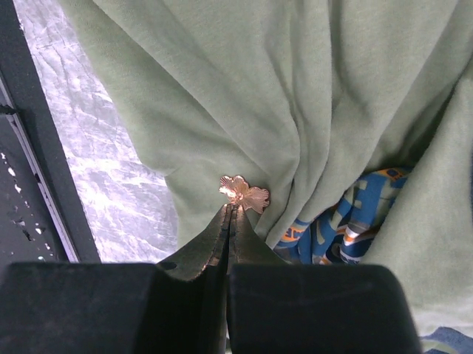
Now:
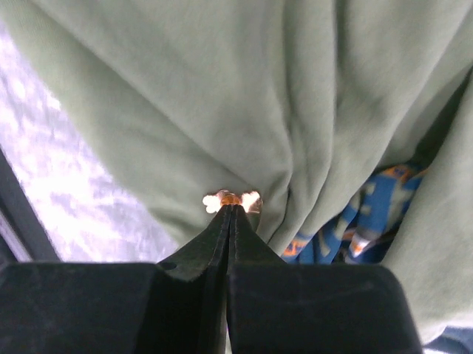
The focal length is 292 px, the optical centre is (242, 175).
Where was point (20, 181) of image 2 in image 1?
[67, 159]
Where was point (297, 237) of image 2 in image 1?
[296, 222]
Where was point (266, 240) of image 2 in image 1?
[269, 228]
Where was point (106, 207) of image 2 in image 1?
[133, 186]
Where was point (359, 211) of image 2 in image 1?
[353, 206]
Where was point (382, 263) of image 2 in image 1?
[368, 251]
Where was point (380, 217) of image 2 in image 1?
[369, 211]
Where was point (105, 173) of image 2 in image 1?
[136, 155]
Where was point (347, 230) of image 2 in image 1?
[342, 225]
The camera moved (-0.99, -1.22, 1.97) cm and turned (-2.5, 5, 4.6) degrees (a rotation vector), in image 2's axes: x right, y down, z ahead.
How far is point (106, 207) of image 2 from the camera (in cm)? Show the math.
Same point in image 1: (133, 186)
Lens distortion: small
Without the rotation = (133, 186) rotated by (2.5, -5, -4.6) degrees = (104, 183)
Parallax in y = 183 - 207 = -24 px
Pixels from centre = 183 - 175 = 8 px
Depth = (focal length * move down - pixels from centre * move ahead) / parallax = (292 * (-1.22) - 8 * 1.97) / (-24) = (-356.24 - 15.76) / (-24) = -372 / (-24) = 15.5 cm
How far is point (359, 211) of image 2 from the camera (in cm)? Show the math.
Same point in image 1: (353, 206)
Lens distortion: small
Without the rotation = (353, 206) rotated by (2.5, -5, -4.6) degrees = (326, 185)
Parallax in x = 326 - 359 = -33 px
Pixels from centre = 326 - 242 = 84 px
Depth = (focal length * move right - pixels from centre * move ahead) / parallax = (292 * (-0.99) - 84 * 1.97) / (-33) = (-289.08 - 165.48) / (-33) = -454.56 / (-33) = 13.8 cm
